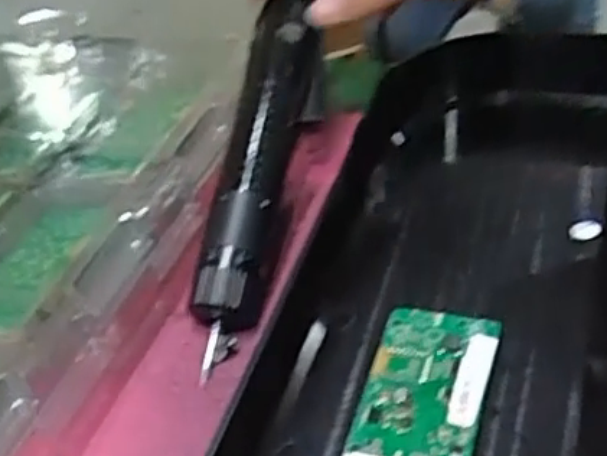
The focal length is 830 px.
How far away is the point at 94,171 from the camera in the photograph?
46.6cm

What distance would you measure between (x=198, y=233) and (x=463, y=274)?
0.450 feet

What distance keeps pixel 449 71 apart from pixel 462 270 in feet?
0.474

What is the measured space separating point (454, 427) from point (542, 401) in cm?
4.4

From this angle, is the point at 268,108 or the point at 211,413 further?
the point at 268,108

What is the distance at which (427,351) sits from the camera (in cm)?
36.1

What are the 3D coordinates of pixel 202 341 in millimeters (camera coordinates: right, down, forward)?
(-48, 54, 392)

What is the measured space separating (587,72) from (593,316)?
175 millimetres

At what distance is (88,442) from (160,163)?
154mm

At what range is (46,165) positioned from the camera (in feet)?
1.545

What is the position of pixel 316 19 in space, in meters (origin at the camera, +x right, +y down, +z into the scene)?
(0.006, -0.105, 0.433)

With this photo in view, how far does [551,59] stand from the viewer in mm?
498

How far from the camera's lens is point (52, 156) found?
18.61 inches

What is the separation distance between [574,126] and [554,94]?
2.3cm

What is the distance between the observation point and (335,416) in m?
0.348

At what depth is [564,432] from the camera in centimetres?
33.3

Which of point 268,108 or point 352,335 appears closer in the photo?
point 352,335

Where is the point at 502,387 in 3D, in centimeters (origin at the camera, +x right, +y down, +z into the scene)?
(8.4, 6.8, 35.2)

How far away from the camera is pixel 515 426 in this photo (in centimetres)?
33.7

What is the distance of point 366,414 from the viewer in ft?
1.116
